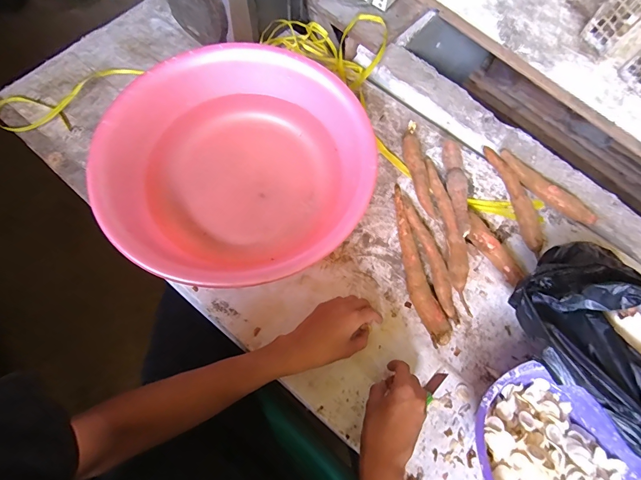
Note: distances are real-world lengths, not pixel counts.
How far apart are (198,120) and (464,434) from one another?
67.0 cm

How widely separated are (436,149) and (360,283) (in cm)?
31.1

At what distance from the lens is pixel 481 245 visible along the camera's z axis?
582mm

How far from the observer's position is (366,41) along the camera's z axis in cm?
73.1

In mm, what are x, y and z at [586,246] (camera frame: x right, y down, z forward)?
(416, 11, 538)

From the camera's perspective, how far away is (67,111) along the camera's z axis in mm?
668

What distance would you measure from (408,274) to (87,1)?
6.655ft

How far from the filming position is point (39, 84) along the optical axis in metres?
0.693

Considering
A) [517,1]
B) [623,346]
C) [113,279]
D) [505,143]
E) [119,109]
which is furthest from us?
[113,279]

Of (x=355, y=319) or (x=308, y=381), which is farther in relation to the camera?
(x=308, y=381)

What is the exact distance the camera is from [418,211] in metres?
0.622

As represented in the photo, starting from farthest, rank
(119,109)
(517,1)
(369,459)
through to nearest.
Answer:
1. (517,1)
2. (119,109)
3. (369,459)

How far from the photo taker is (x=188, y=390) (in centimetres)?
39.4

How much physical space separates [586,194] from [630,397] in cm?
36.8

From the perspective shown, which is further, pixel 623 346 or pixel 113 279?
pixel 113 279

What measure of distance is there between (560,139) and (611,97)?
754mm

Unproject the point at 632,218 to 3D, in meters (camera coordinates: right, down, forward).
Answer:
(0.570, -0.039, 0.630)

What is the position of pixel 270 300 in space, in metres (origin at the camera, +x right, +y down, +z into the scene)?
(-0.081, 0.098, 0.557)

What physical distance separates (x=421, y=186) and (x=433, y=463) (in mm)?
435

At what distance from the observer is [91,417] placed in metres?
0.346

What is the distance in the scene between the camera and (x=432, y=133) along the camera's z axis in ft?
2.244

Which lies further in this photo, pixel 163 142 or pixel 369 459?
pixel 163 142

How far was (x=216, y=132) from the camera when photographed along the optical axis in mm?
619
